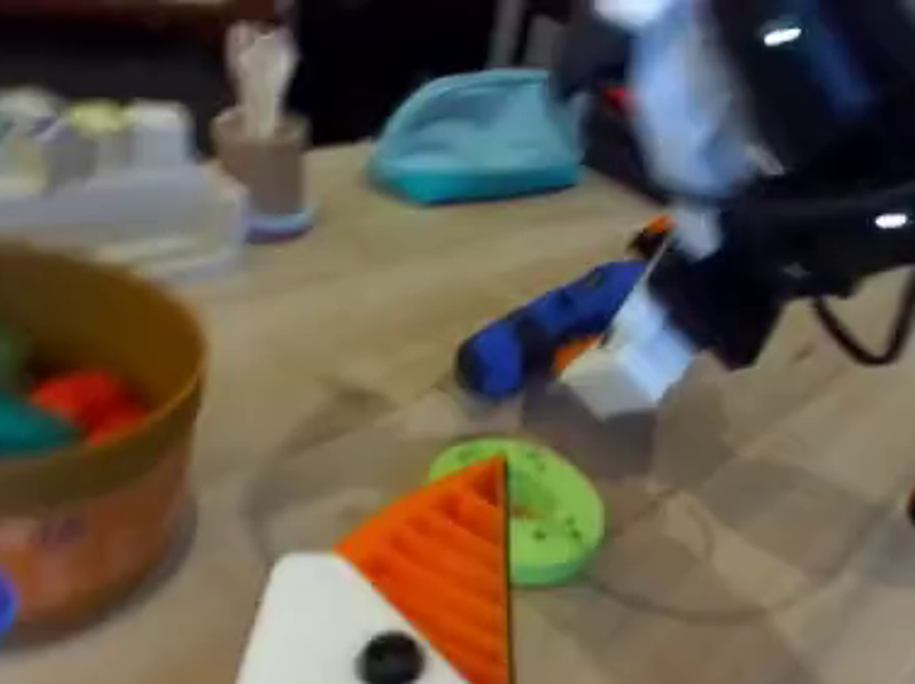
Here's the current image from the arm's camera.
Does the blue pouch near (x=476, y=141) surpass 5 centimetres in width? Yes.
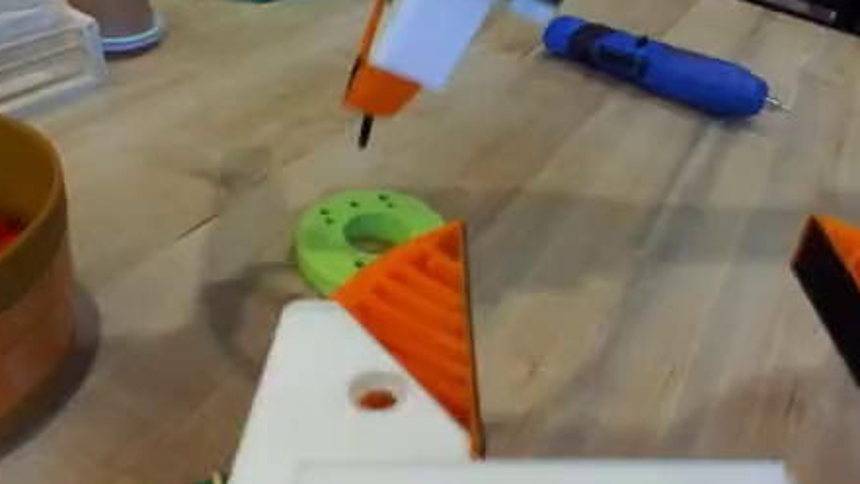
Does the screwdriver near (x=714, y=86) surpass 2 centimetres in width? Yes.
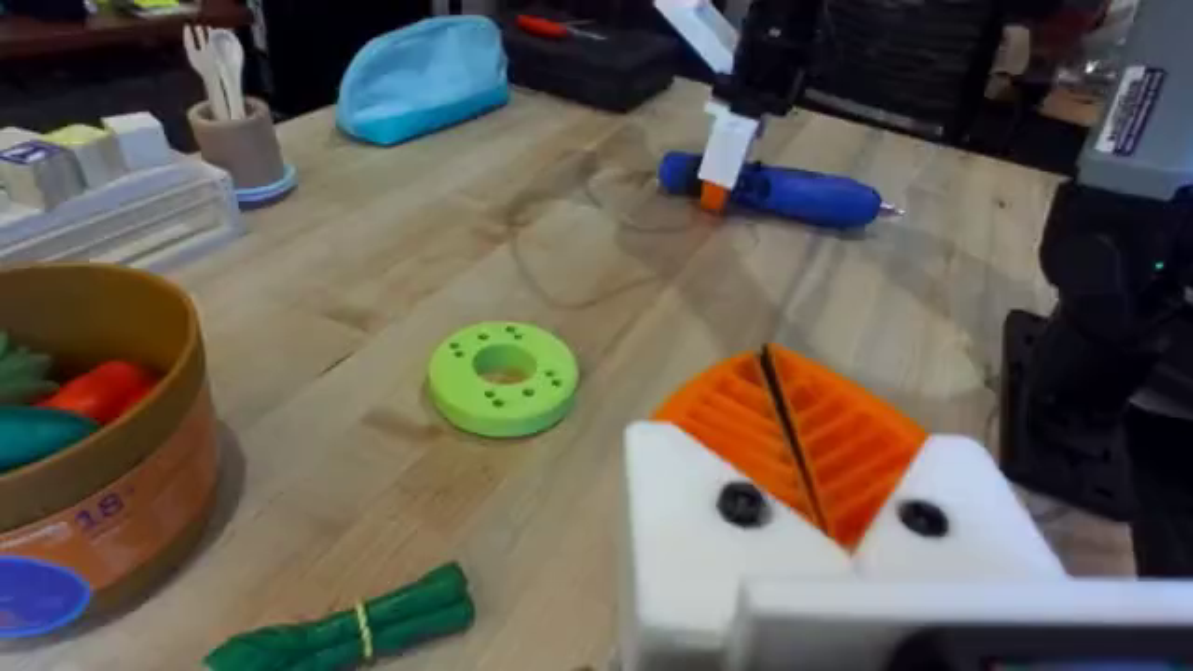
Does the lime-green disc near (x=504, y=375) surpass 6.6 centimetres in width? Yes.
